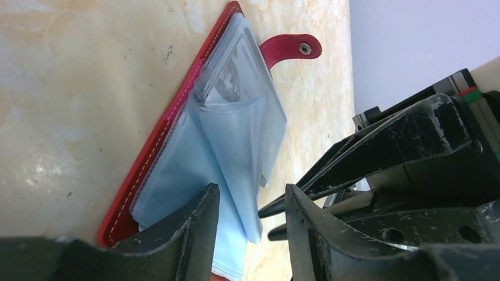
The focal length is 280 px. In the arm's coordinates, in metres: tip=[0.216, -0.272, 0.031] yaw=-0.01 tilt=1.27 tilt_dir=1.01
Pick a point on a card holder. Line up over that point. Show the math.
Card holder: pixel (288, 46)
Spot straight below the gripper: (250, 189)
Error right in the picture ~ 0.070 m
Error up in the picture ~ 0.111 m
Picture right, in the arm's axes = (cos(yaw), sin(yaw)) = (cos(-0.01), sin(-0.01)) = (1.000, -0.010)
Picture up, in the arm's axes = (-sin(yaw), cos(yaw)) = (0.010, 1.000)
Move = error right * picture right + error up * picture up = 0.070 * (1.000, -0.010) + 0.111 * (0.010, 1.000) = (0.071, 0.110) m
Target = tip + move = (0.216, -0.272) + (0.071, 0.110) = (0.287, -0.162) m
Length of the move = sqrt(0.071**2 + 0.110**2) = 0.131 m
Lined up before moving (within 0.02 m)? 0.131 >= 0.02, so no
